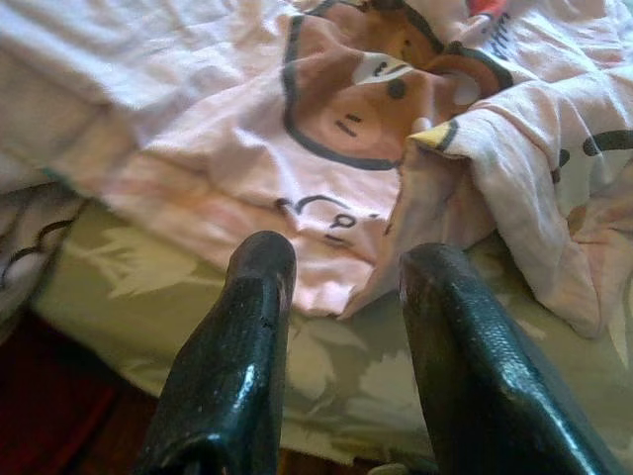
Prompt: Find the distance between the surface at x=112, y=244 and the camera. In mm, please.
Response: 259 mm

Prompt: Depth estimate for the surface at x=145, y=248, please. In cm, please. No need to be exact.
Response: 26 cm

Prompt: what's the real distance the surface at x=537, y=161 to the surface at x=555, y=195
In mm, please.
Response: 27 mm

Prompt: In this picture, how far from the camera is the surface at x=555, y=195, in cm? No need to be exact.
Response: 21 cm

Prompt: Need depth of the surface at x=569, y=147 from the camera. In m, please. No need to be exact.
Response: 0.21 m

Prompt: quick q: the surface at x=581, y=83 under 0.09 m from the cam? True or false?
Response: false

